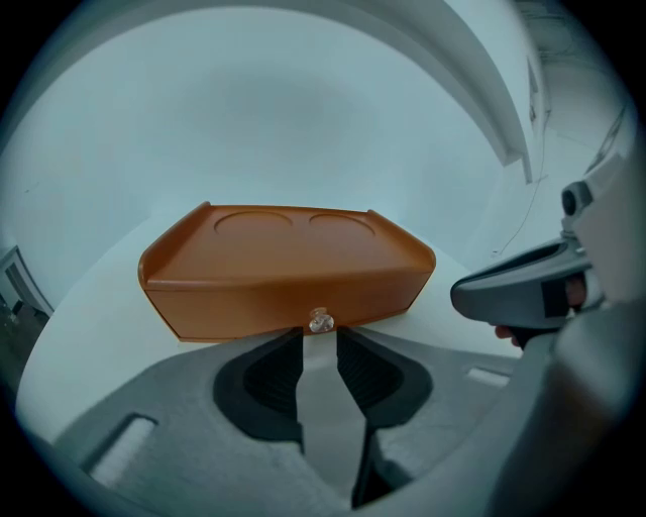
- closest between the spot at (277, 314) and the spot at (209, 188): the spot at (277, 314)
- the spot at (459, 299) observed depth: 9 cm
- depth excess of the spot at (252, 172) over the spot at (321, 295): 20 cm
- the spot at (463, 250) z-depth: 33 cm
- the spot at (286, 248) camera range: 13 cm
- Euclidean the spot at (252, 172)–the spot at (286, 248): 31 cm
